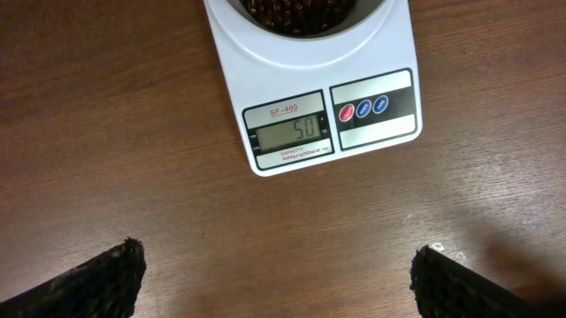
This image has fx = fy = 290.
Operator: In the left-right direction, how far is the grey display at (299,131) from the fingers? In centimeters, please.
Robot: Right: 1.4 centimeters.
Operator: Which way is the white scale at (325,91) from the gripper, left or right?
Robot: Right.
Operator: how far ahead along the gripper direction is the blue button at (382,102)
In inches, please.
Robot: 6.5 inches.
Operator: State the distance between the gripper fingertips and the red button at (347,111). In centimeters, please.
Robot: 17.0 centimeters.
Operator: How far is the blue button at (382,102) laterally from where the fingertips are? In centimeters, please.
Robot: Right: 8.3 centimeters.
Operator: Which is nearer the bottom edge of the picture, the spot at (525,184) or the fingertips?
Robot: The fingertips.
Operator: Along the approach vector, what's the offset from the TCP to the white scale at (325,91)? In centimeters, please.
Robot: 16.3 centimeters.
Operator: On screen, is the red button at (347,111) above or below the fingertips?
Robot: Above.
